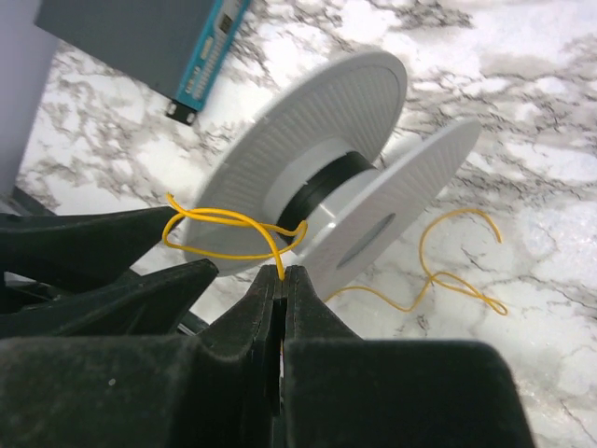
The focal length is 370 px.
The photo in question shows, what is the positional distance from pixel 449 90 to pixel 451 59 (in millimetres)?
28

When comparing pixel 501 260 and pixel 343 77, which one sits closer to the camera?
pixel 343 77

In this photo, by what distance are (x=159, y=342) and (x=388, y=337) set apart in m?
0.331

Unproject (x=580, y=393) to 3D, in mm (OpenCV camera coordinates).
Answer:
(215, 129, 279)

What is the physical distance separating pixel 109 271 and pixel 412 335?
253 mm

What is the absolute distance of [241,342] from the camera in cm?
7.4

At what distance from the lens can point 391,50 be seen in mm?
344

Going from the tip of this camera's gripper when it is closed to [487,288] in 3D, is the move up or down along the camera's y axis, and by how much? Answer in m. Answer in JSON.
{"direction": "down", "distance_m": 0.033}

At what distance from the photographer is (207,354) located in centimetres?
3.9

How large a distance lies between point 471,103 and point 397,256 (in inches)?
5.83

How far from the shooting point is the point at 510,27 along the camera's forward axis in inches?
11.99

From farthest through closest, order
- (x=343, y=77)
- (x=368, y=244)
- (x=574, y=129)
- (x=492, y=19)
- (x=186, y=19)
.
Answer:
1. (x=186, y=19)
2. (x=492, y=19)
3. (x=574, y=129)
4. (x=368, y=244)
5. (x=343, y=77)

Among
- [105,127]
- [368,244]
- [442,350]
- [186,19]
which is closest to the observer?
[442,350]

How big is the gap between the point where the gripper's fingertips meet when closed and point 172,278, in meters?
0.062

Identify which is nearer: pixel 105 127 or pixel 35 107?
pixel 105 127

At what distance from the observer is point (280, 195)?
23.1 centimetres

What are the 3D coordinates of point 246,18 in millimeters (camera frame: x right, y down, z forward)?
(-61, -234, 410)

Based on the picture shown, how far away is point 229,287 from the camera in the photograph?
40.8 cm

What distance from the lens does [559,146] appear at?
289mm

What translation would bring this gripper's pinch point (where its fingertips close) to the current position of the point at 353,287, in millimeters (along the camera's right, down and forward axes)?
(56, 39, 202)

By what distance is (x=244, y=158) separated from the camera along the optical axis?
187mm

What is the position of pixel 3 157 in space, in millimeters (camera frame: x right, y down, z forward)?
(-480, -111, 583)

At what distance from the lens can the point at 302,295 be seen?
0.106 meters

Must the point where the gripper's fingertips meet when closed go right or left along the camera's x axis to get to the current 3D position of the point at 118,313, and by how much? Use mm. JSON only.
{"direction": "left", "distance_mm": 75}

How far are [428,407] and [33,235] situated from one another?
0.691 feet

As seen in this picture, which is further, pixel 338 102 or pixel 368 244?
pixel 368 244

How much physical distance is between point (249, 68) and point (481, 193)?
0.275m
